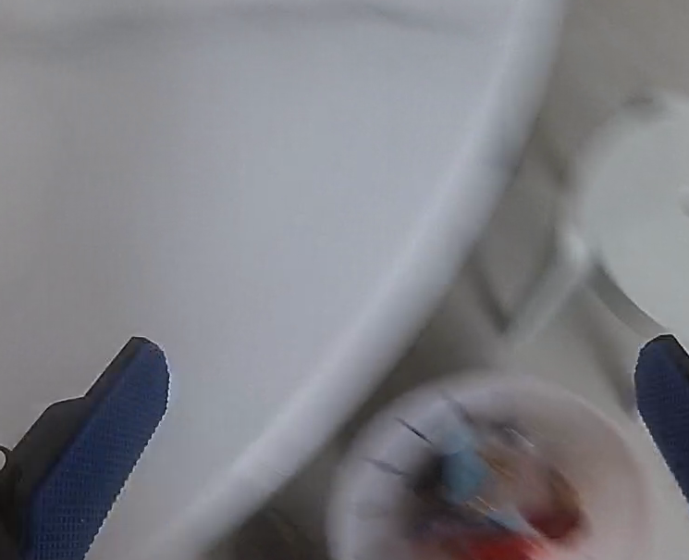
### Point to the white trash bin, then give the depth in cm.
x=485, y=509, 58.2 cm

### Point x=253, y=19 closer than 80 cm to the lens? (Y/N)
Y

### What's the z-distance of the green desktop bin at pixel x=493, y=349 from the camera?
green desktop bin not visible

### What's the camera's distance to point x=641, y=24?
approx. 110.3 cm

